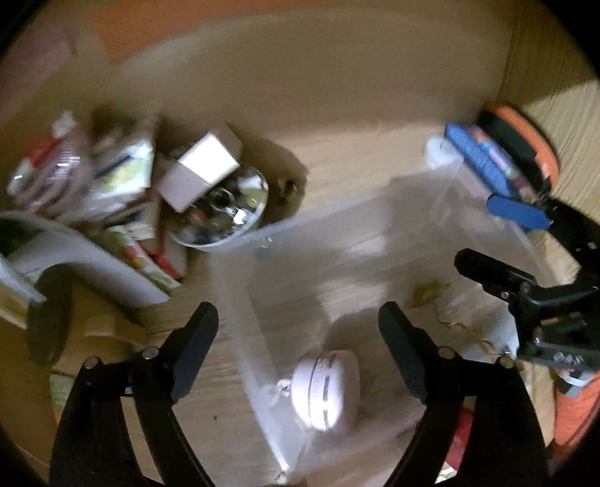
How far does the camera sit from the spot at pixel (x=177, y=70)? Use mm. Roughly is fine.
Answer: approximately 143 millimeters
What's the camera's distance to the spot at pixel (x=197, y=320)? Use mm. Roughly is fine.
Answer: approximately 92 millimeters
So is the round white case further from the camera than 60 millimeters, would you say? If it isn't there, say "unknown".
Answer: yes
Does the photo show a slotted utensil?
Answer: no
